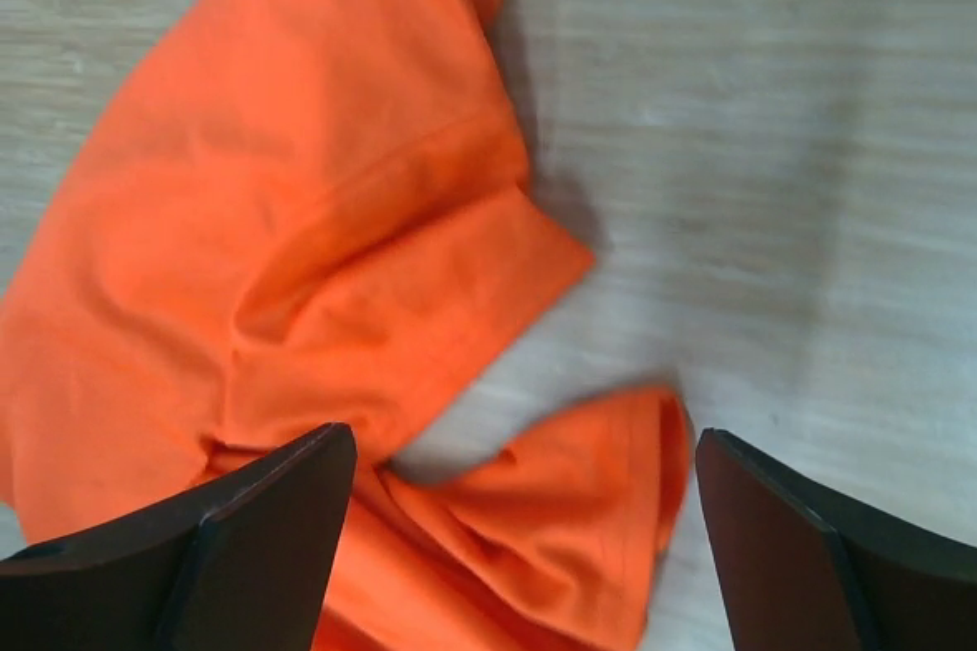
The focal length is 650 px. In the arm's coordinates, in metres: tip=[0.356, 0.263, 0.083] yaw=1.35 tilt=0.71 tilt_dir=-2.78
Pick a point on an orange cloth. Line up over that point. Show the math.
Orange cloth: at (292, 239)
Going straight down, the gripper lands at: (614, 365)
Offset right in the picture ~ -0.094 m
Offset up in the picture ~ 0.038 m
Picture right, in the arm's axes = (cos(yaw), sin(yaw)) = (cos(1.35), sin(1.35)) = (0.219, 0.976)
Picture up, in the arm's axes = (-sin(yaw), cos(yaw)) = (-0.976, 0.219)
Move = offset right * picture right + offset up * picture up = -0.094 * (0.219, 0.976) + 0.038 * (-0.976, 0.219) = (-0.058, -0.083) m
New position = tip + move = (0.356, 0.263) + (-0.058, -0.083) = (0.298, 0.180) m
Length of the move = sqrt((-0.058)**2 + (-0.083)**2) = 0.101 m
Lined up already (within 0.02 m)? 0.101 >= 0.02, so no
